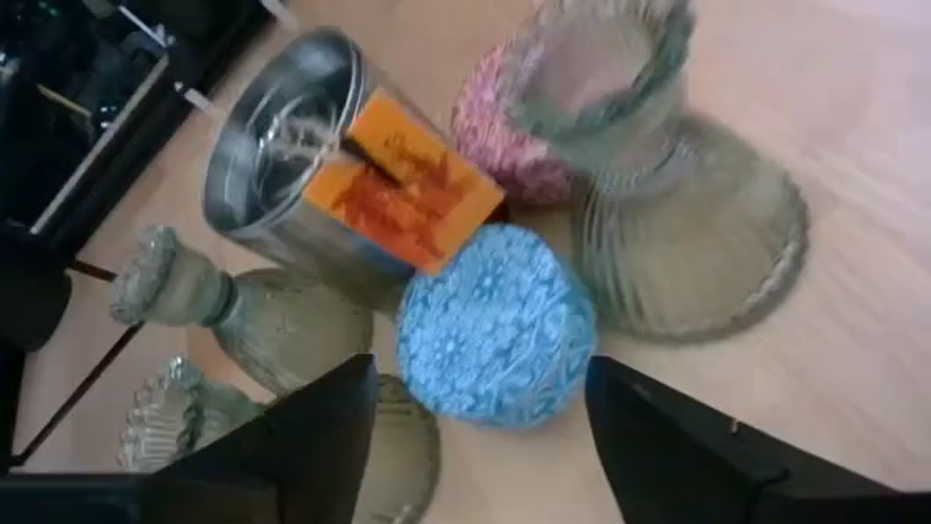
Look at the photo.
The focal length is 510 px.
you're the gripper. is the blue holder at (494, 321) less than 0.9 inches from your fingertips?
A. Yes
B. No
B
